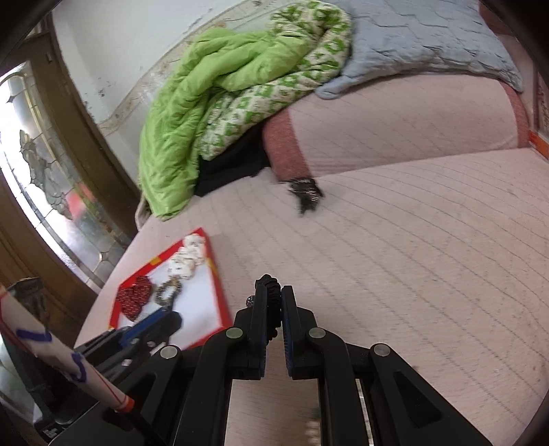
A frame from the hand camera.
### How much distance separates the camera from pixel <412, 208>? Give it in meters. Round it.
That's 0.26 meters.

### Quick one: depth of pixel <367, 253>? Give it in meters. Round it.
0.25 meters.

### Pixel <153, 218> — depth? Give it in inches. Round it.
Pixel <153, 218> sits about 27 inches away.

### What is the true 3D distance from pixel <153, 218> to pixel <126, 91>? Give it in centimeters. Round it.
roughly 71 centimeters

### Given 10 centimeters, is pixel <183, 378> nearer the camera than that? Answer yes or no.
yes

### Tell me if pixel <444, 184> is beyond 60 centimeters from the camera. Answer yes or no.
no

